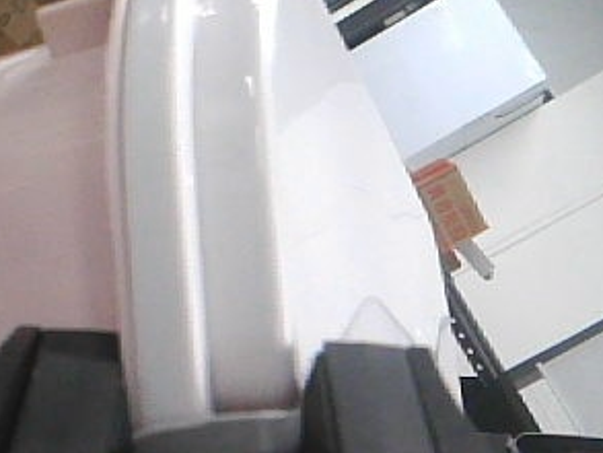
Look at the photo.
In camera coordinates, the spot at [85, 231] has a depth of 13.8 cm.
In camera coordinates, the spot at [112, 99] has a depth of 12.6 cm.
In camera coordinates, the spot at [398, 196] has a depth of 21.3 cm.
